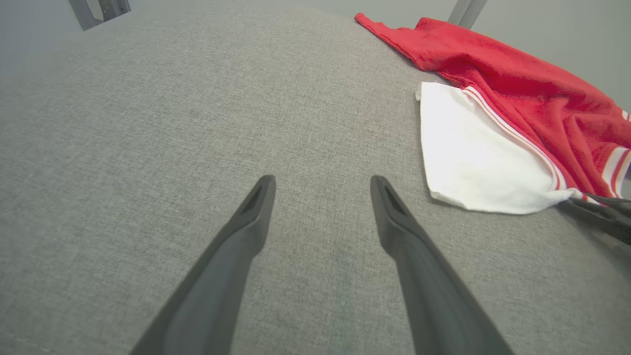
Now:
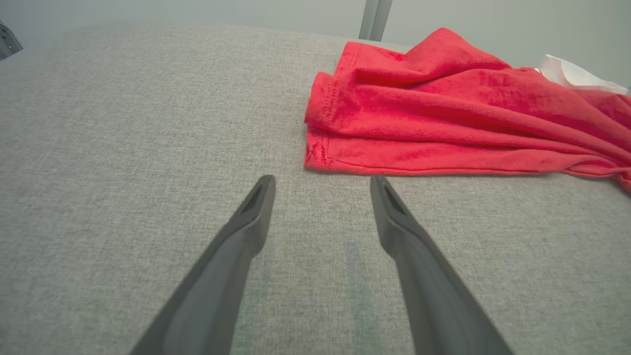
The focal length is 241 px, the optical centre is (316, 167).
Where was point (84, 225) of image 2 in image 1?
[247, 151]
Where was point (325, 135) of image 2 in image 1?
moved
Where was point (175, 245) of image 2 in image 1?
[318, 182]
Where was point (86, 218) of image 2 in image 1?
[248, 146]
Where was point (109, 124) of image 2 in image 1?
[255, 78]
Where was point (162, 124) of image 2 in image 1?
[297, 88]
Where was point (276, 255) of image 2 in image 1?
hidden
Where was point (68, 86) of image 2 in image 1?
[214, 40]
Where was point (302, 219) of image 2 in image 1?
[416, 187]
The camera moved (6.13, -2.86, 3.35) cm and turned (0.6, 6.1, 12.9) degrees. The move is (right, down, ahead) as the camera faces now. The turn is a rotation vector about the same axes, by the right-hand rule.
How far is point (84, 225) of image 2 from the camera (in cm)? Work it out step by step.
Same point in image 1: (247, 151)
Lens distortion: too large to triangulate
Estimated depth ≈ 12.4 cm
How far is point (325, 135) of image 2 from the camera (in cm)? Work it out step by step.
Same point in image 1: it moved, so can't triangulate
Estimated depth ≈ 17.4 cm
